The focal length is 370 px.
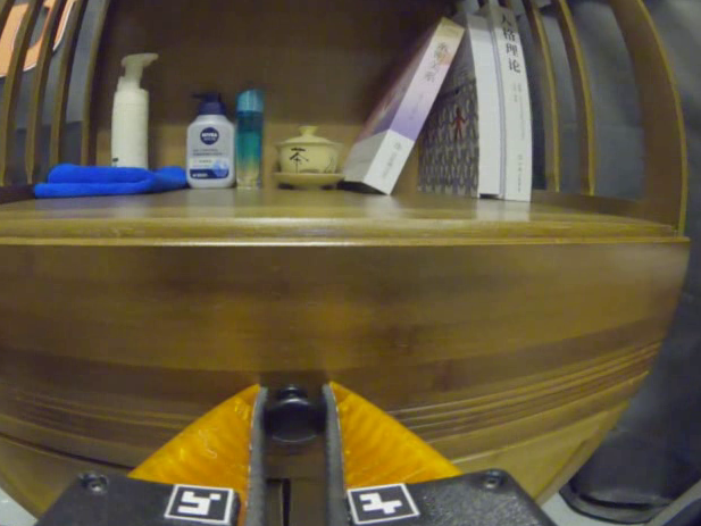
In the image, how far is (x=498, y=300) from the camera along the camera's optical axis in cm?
15.1

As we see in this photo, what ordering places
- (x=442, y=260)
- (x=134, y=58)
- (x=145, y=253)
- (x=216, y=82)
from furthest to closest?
(x=216, y=82) > (x=134, y=58) > (x=442, y=260) > (x=145, y=253)

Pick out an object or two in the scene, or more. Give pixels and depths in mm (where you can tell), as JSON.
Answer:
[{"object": "dark knob", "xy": [294, 415], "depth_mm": 122}, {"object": "closed drawer", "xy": [280, 330], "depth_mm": 134}, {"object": "countertop", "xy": [280, 220]}]

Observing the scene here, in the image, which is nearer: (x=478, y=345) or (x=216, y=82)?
(x=478, y=345)

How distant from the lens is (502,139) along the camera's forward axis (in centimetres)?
35.0

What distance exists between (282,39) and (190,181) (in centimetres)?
27.6

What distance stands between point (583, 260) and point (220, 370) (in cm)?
17.5

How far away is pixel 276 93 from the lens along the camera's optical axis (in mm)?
449

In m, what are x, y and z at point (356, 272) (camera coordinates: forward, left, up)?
(0.135, -0.002, -0.004)

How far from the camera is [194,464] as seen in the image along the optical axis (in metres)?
0.082

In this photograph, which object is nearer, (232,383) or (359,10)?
(232,383)

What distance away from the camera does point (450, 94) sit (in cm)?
38.8

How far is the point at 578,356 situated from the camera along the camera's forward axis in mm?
175

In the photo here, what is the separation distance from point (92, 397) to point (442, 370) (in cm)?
15.9

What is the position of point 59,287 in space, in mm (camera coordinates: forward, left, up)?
(111, 114, -14)

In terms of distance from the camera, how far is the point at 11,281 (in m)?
0.104

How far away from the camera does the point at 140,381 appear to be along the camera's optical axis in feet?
0.418

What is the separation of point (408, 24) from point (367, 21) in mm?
68
